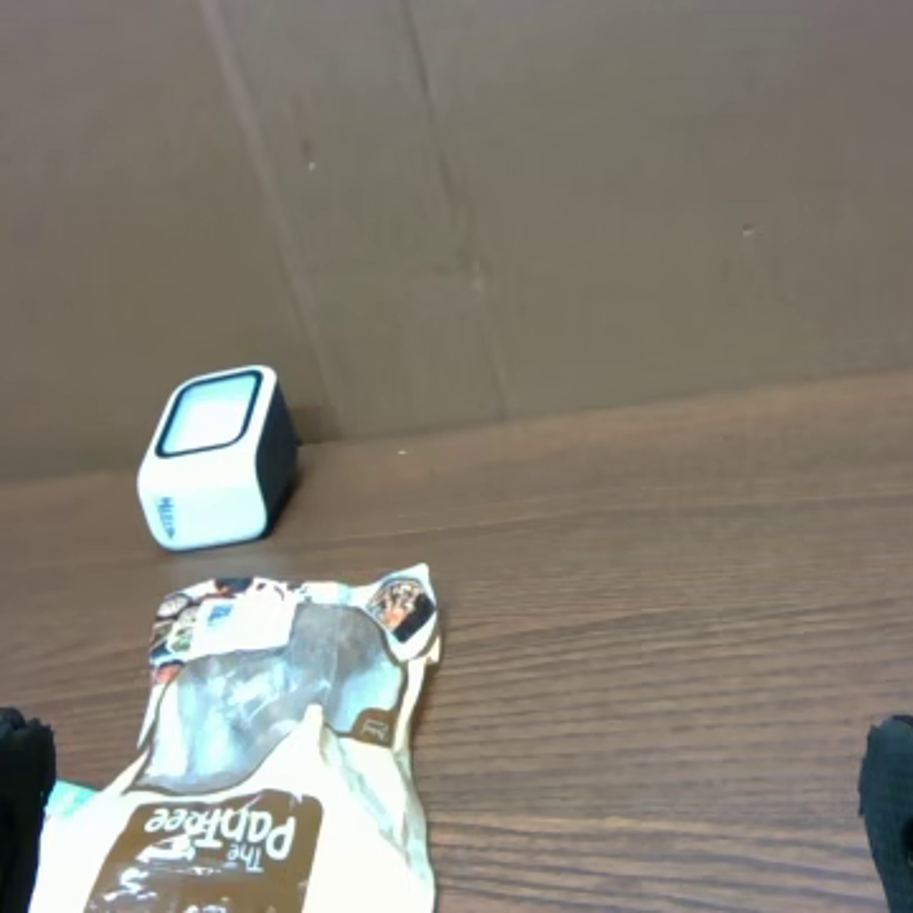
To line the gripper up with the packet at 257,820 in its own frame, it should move 8 cm to the left and 17 cm down.
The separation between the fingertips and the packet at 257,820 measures 23 cm.
